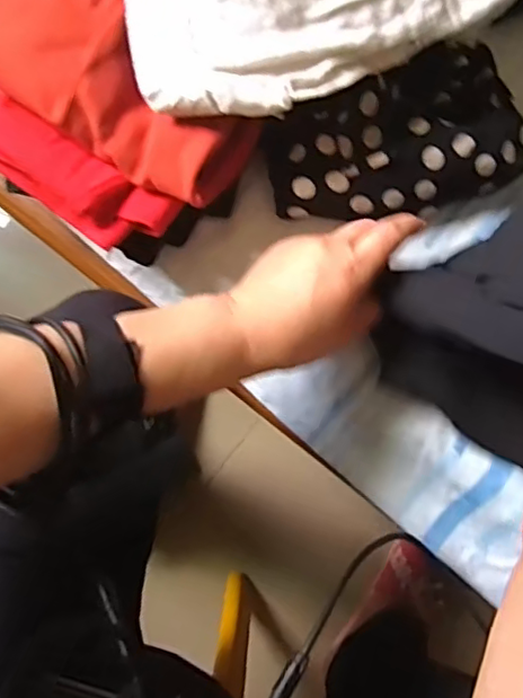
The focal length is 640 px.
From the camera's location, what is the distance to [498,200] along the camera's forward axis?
474 millimetres

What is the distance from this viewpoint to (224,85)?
39.0 centimetres

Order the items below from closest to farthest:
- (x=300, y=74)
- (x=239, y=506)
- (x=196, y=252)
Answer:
(x=300, y=74)
(x=196, y=252)
(x=239, y=506)

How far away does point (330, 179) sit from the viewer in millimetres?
447

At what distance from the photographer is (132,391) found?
1.247ft

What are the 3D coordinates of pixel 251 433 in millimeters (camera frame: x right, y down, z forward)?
(-9, 114, 923)

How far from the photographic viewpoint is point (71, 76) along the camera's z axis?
420 millimetres

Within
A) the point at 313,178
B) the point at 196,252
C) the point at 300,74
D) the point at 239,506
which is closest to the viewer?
the point at 300,74

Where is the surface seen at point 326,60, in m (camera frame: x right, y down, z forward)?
(0.041, -0.184, 0.388)

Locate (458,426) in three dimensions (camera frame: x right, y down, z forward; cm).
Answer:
(14.3, 5.6, 45.9)

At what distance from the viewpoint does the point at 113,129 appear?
429mm

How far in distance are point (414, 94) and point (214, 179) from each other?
0.163 meters

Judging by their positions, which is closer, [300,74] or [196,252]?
[300,74]

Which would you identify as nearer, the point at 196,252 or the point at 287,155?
the point at 287,155

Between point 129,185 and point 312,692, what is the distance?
2.092ft

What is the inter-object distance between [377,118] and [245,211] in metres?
0.128

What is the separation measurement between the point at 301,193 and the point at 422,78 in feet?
0.415

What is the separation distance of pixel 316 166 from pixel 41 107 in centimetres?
18.6

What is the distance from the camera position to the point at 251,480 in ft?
3.028

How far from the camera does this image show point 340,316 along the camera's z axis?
0.399 m

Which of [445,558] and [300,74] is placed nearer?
[300,74]

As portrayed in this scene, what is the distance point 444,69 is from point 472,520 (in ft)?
1.131

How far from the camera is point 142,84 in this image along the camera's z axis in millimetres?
402
